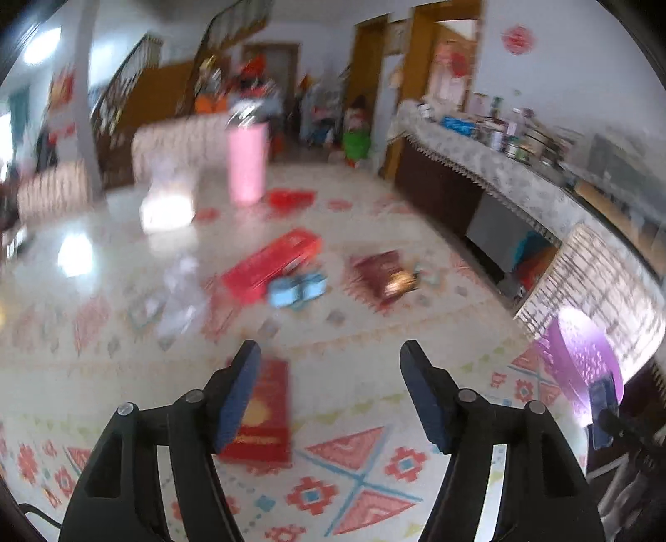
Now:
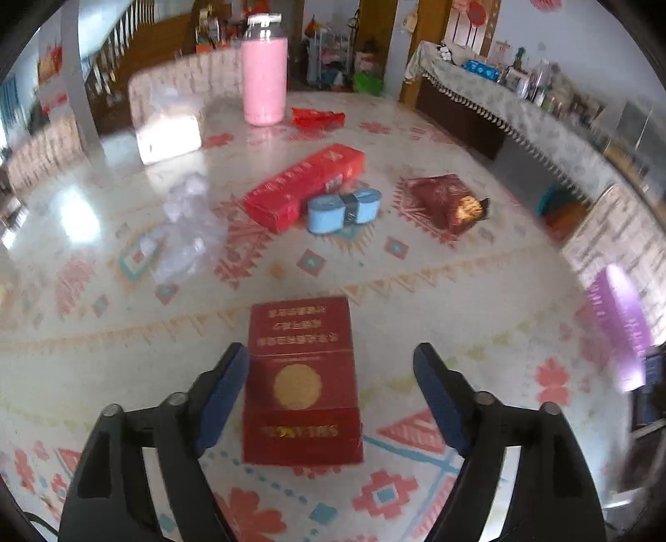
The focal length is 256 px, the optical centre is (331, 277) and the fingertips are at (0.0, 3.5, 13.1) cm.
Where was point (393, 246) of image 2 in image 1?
[334, 316]
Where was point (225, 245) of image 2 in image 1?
[209, 312]
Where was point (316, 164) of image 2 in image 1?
[278, 249]
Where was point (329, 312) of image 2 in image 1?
[275, 368]
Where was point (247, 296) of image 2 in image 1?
[223, 350]
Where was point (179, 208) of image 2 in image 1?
[175, 280]
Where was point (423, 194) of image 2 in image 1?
[365, 271]
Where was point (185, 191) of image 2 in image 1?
[179, 268]
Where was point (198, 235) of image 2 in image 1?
[190, 303]
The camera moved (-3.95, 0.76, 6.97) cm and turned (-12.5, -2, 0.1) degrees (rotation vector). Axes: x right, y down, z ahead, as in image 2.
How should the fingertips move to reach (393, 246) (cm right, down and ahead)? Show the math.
Same point in image 1: (334, 316)
Lens distortion: small
Corrected for the turn = (334, 316) rotated by (12.5, 2, -0.1) degrees = (343, 260)
Parallax in x = 343 - 393 = -50 px
Pixels from centre = 343 - 331 = 12 px
Depth = (focal length * move right - pixels from centre * move ahead) / parallax = (256 * (-3.95) - 12 * 6.97) / (-50) = (-1011.2 - 83.64) / (-50) = -1094.84 / (-50) = 21.9 cm
Right of the camera ~ 5.5 cm
Down from the camera ~ -2.7 cm
From the fingertips = (right, down, depth) - fingertips = (5.5, -2.7, 21.9) - (0.0, 3.5, 13.1) = (5.5, -6.2, 8.8) cm
Would closing now pinch that exact spot? no
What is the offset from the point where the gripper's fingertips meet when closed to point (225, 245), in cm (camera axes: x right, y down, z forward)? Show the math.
Same point in image 1: (209, 312)
Lens distortion: too large to triangulate
Depth by eye ~ 19.5 cm
Right of the camera ~ -8.6 cm
Down from the camera ~ -2.6 cm
From the fingertips = (right, down, depth) - fingertips = (-8.6, -2.6, 19.5) - (0.0, 3.5, 13.1) = (-8.6, -6.1, 6.4) cm
Would closing now pinch that exact spot? no
